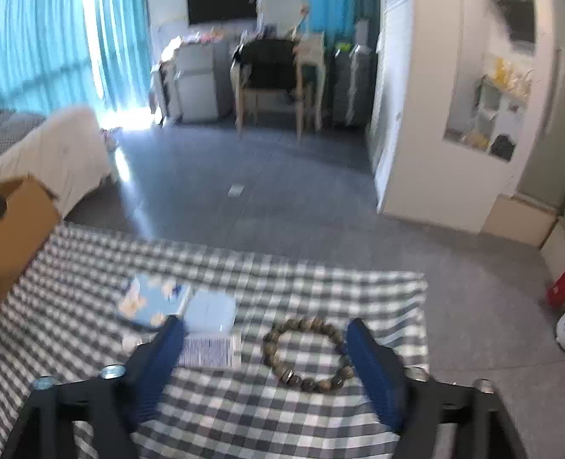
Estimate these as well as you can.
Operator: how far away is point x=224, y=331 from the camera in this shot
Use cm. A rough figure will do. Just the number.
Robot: 22
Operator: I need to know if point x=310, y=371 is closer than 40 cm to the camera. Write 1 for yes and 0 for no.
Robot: 1
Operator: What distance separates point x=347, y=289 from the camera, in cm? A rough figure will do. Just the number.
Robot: 26
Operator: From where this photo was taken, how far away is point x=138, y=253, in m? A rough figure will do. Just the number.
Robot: 0.30
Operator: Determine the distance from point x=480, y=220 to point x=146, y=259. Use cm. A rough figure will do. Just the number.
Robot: 145
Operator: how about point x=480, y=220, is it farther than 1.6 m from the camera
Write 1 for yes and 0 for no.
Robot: 0
